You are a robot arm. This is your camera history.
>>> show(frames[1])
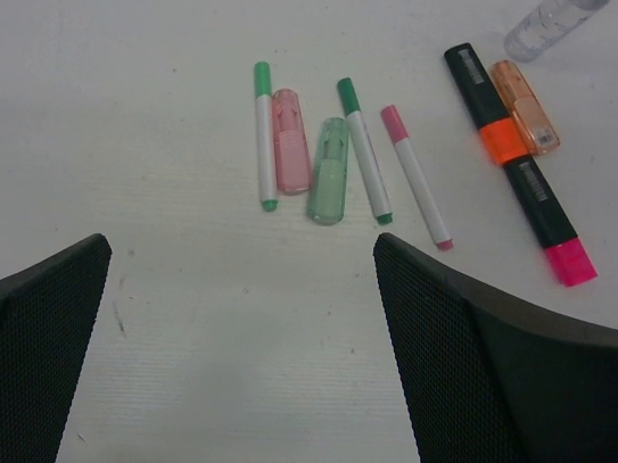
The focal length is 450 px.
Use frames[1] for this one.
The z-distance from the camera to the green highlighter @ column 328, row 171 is 34.5 centimeters.
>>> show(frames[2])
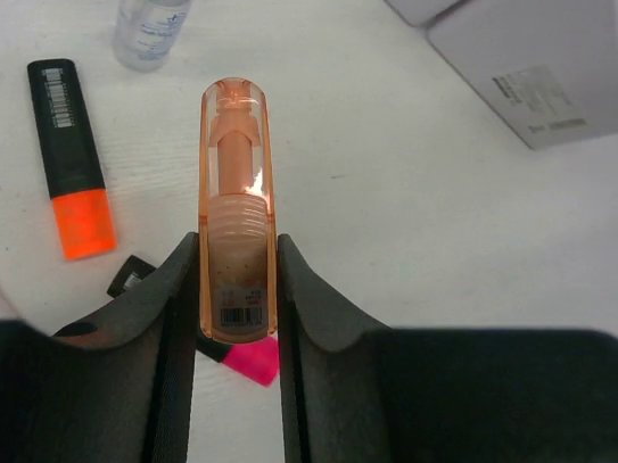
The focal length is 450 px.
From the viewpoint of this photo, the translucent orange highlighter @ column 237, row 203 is 13.6 centimeters away.
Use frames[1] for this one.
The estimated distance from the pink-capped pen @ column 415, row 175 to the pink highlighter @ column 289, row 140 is 10.4 centimeters.
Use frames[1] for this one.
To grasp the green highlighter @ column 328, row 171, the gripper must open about 2.6 centimeters.
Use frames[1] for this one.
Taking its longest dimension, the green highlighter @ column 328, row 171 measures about 8.7 centimeters.
